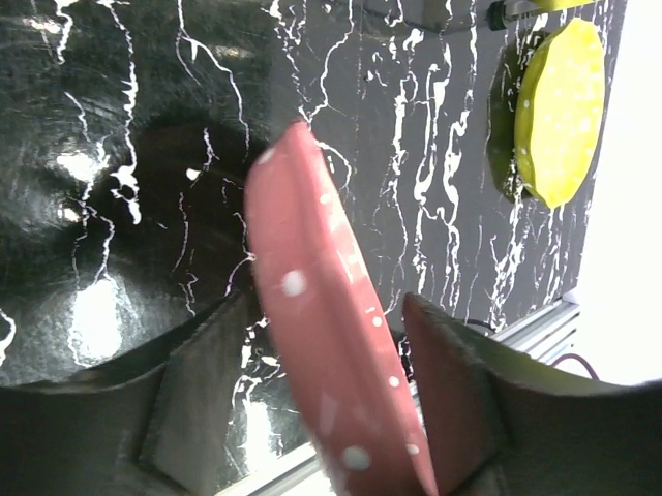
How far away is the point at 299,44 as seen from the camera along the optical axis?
224 millimetres

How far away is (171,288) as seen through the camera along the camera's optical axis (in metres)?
0.204

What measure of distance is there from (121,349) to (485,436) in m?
0.176

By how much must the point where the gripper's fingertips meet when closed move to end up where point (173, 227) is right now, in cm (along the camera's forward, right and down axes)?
(4.9, -7.6, -3.1)

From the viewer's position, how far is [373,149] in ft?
0.917

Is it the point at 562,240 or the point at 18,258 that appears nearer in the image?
the point at 18,258

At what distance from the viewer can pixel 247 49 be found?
0.204 m

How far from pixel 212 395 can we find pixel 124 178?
0.385ft

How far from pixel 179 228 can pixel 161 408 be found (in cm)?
13.8

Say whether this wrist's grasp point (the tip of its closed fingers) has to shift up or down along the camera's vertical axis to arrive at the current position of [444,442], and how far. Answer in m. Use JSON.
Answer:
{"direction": "down", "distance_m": 0.030}

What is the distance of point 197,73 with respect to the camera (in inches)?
7.50

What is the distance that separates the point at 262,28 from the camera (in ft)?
0.680

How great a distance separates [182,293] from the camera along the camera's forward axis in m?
0.208

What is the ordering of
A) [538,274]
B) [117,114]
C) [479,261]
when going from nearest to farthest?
[117,114]
[479,261]
[538,274]

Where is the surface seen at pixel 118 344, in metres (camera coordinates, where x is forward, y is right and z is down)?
(0.192, -0.103, 0.045)

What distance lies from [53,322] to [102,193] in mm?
59

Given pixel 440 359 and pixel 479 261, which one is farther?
pixel 479 261

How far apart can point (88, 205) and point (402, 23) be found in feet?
0.751

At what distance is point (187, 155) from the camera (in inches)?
7.69

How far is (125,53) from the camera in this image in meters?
0.169

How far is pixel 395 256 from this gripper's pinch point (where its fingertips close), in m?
0.179

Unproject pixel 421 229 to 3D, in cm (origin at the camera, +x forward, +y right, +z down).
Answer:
(33.6, 7.4, -1.8)

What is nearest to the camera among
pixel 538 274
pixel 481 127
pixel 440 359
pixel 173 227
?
pixel 440 359

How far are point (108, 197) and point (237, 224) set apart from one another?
0.065m

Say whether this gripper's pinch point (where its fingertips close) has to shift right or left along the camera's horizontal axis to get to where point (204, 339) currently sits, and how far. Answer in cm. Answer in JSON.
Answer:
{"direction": "left", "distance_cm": 3.0}

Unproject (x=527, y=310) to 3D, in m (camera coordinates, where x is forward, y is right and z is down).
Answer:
(0.529, 0.257, 0.078)

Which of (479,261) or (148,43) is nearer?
(148,43)
